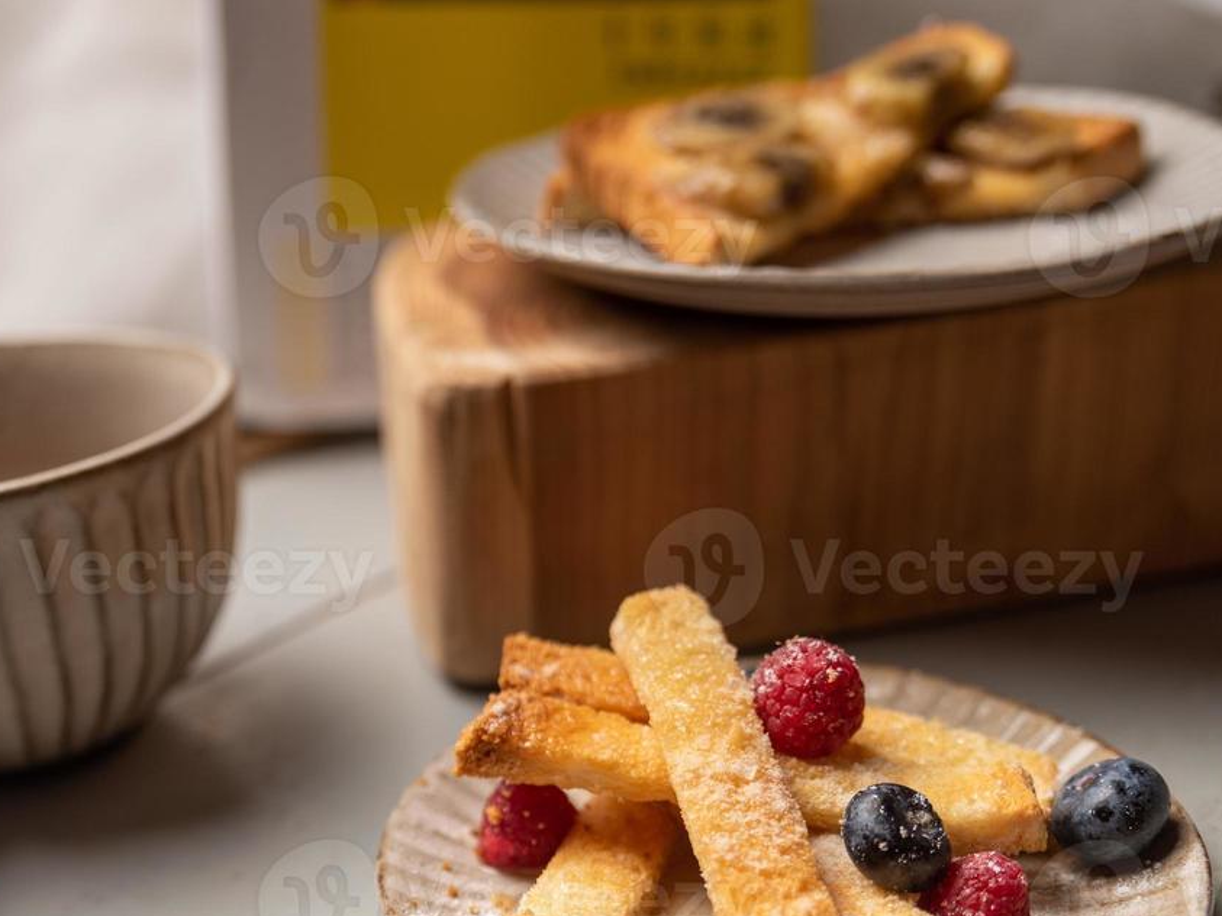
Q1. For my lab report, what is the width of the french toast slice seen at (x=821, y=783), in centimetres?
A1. ~1.7 centimetres

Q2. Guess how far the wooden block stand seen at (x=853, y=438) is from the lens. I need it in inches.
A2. ~21.9 inches

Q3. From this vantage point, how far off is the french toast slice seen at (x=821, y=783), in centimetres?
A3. ~45.7 centimetres

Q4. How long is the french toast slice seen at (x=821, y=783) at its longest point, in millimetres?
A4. ~102 millimetres

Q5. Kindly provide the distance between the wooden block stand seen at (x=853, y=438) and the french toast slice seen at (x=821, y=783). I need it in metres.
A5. ~0.122 metres

